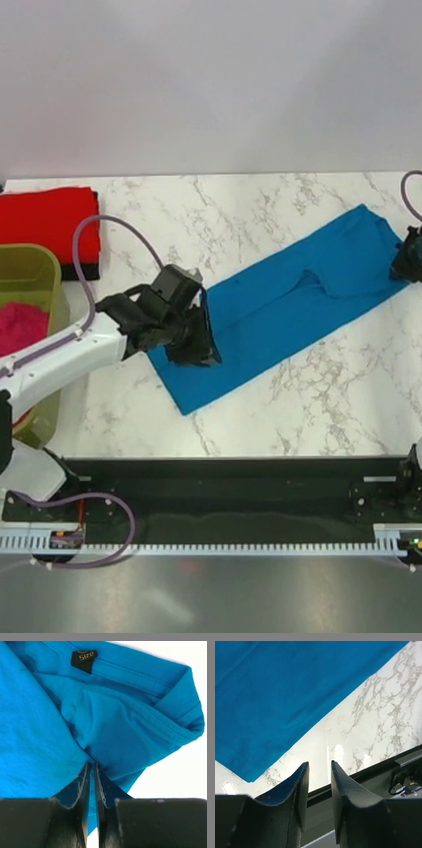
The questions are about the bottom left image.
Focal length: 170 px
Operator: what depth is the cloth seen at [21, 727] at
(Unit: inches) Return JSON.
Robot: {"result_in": 6.1}
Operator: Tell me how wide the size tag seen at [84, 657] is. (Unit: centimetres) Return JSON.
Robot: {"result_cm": 1.6}
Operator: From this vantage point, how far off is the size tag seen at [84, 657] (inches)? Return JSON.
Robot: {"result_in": 4.9}
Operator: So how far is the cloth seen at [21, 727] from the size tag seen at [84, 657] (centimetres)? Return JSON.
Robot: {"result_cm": 8.3}
